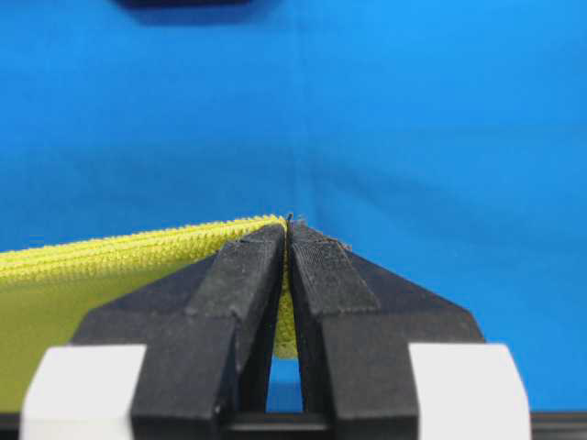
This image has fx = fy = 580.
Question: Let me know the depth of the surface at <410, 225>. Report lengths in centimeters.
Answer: Approximately 28.0 centimeters

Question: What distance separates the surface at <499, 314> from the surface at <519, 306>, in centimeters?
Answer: Approximately 1.0 centimeters

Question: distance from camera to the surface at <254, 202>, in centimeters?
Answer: Approximately 28.5 centimeters

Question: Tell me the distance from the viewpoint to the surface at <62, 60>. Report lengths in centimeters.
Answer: Approximately 31.7 centimeters

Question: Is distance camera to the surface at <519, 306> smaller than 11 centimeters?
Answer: No

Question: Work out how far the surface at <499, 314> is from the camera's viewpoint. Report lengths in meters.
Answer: Approximately 0.264 meters

